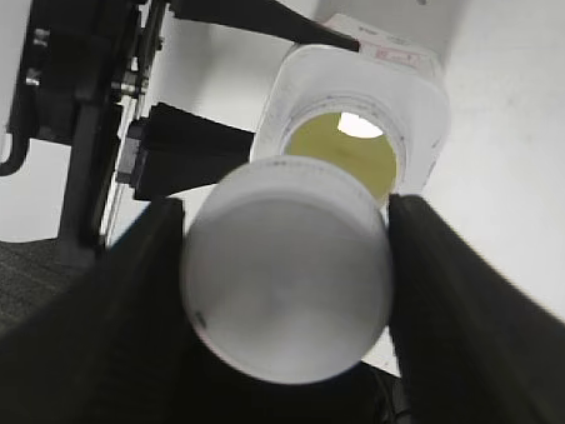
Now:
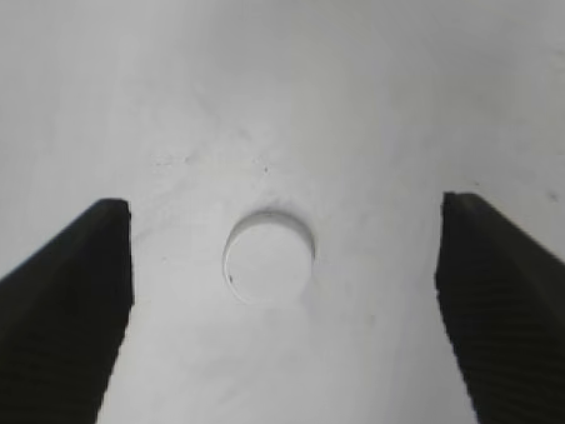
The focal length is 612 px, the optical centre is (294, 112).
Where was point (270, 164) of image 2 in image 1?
out of view
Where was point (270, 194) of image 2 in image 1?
out of view
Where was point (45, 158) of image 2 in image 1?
out of view
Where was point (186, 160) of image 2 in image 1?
out of view
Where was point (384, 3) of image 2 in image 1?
out of view
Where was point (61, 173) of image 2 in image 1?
out of view
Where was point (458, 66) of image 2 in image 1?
out of view
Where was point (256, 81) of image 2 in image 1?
out of view
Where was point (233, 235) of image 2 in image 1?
out of view
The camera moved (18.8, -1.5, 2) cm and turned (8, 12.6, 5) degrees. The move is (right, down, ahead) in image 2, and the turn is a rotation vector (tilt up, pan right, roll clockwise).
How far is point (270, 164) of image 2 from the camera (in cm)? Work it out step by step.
Match in image 1: out of view, so can't triangulate
Depth by eye ≈ 27.0 cm
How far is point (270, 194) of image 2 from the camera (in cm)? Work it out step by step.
Match in image 1: out of view, so can't triangulate
Depth by eye ≈ 27.2 cm
